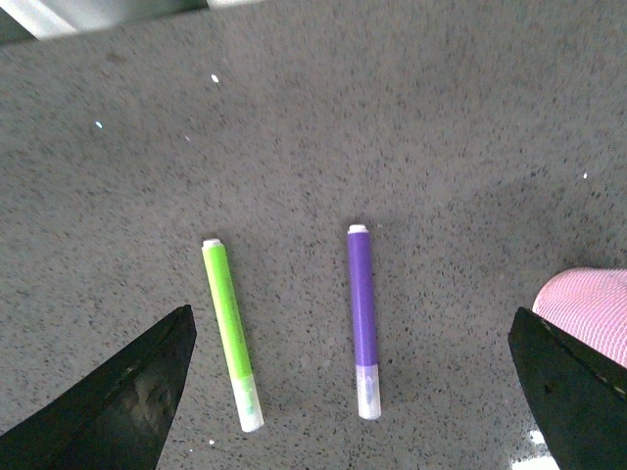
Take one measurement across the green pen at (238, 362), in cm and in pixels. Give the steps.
True span ~ 13.3 cm
Endpoints: (211, 240), (253, 430)
Apparent span = sqrt((253 - 211)**2 + (430 - 240)**2) = 195 px
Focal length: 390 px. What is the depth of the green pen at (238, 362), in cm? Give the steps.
Distance = focal length * true span / apparent span = 390 * 13.3 / 195 = 26.6 cm
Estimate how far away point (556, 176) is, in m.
0.291
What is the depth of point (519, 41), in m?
0.304
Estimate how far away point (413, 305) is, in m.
0.280
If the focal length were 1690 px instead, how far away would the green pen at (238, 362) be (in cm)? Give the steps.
Distance = focal length * true span / apparent span = 1690 * 13.3 / 195 = 115.3 cm
